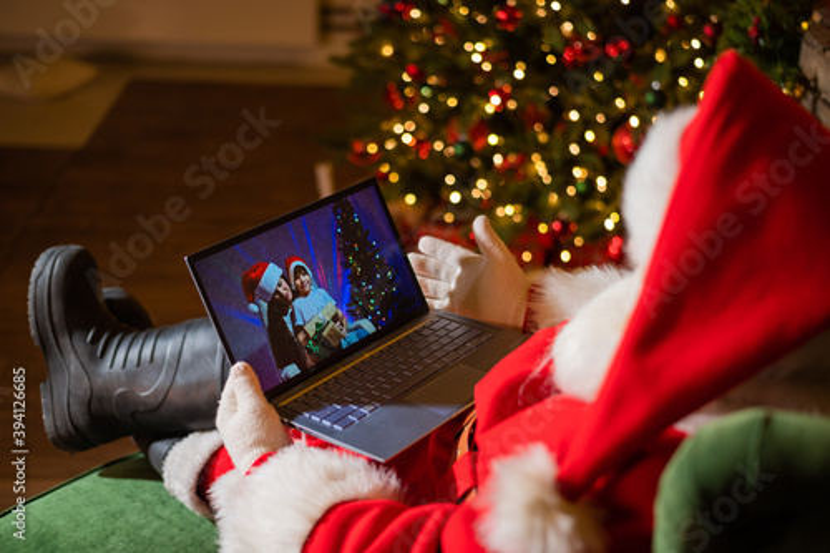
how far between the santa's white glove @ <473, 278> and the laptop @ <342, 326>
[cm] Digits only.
19
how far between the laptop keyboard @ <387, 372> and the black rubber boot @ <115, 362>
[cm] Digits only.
42
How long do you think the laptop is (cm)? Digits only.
34
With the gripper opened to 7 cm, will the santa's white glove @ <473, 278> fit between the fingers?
no
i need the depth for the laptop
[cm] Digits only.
158
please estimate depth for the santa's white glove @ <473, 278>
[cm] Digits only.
167
